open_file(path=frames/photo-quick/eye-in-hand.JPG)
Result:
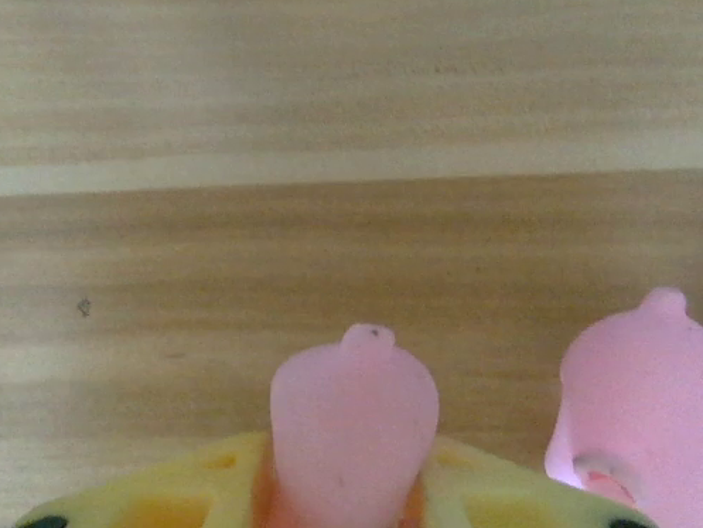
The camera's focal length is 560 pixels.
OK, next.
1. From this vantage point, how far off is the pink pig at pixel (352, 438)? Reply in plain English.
Estimated at 7.6 cm.
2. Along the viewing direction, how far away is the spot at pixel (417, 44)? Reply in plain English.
15.6 cm or so.
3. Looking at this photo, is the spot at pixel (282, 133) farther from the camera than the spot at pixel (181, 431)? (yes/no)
Yes.
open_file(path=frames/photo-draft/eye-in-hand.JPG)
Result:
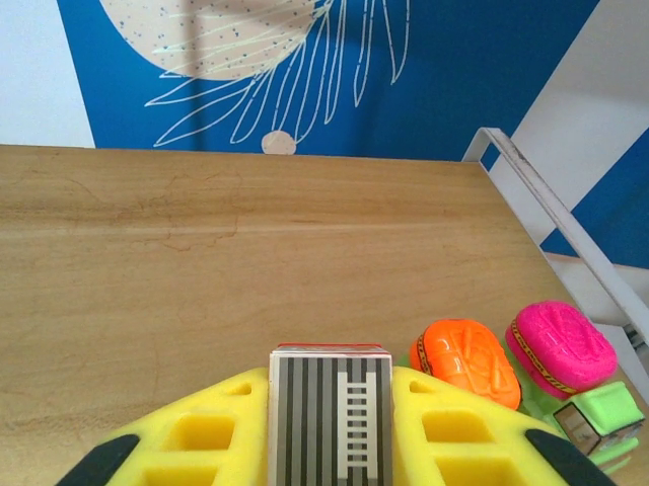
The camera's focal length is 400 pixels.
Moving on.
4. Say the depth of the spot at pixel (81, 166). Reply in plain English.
It's 17.4 cm away.
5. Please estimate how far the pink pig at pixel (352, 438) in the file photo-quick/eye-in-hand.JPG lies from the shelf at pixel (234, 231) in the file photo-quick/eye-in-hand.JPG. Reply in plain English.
Roughly 7.3 cm in a straight line.
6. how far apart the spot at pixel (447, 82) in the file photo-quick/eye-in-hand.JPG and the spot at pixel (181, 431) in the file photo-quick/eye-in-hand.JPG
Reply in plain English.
Around 11.0 cm, point to point.
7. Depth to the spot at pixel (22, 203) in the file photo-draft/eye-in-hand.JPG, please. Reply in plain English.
It's roughly 15.5 cm from the lens.
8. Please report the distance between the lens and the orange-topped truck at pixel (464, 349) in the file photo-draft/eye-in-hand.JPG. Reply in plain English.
I'd estimate 11.0 cm.
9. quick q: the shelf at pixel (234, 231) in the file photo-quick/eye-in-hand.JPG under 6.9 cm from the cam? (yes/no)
No.
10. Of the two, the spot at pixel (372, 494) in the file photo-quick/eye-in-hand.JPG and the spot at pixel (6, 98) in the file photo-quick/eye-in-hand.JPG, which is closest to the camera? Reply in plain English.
The spot at pixel (372, 494) in the file photo-quick/eye-in-hand.JPG, by the look of it.
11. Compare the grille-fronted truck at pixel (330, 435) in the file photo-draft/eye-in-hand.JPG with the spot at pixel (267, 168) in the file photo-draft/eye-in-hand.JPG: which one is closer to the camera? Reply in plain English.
The grille-fronted truck at pixel (330, 435) in the file photo-draft/eye-in-hand.JPG is closer.
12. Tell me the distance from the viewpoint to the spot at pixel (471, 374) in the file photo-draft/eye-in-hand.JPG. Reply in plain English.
10.6 cm.
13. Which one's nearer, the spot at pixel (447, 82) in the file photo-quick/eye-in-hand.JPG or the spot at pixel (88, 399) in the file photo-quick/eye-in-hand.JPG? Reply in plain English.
The spot at pixel (88, 399) in the file photo-quick/eye-in-hand.JPG, by the look of it.
